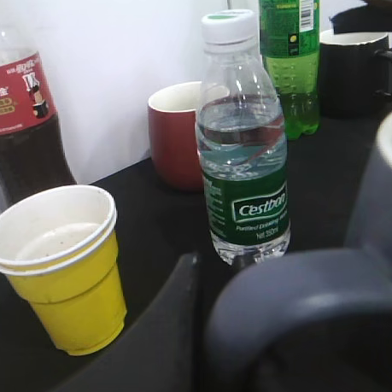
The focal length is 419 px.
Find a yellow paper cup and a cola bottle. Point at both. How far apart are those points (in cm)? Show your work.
Yellow paper cup: at (56, 268), depth ≈ 20.8 cm
Cola bottle: at (5, 101), depth ≈ 27.4 cm
Offset across the image ≈ 10.9 cm
Depth offset = 27.4 - 20.8 = 6.6 cm
Total distance = sqrt(offset across the image^2 + depth offset^2) = sqrt(10.9^2 + 6.6^2) = 12.7 cm
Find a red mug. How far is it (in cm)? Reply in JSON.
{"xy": [173, 131], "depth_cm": 36.2}
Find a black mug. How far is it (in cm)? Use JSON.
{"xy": [356, 66], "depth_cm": 46.3}
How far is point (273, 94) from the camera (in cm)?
25.0
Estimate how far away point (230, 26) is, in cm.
22.5
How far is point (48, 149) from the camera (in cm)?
30.6
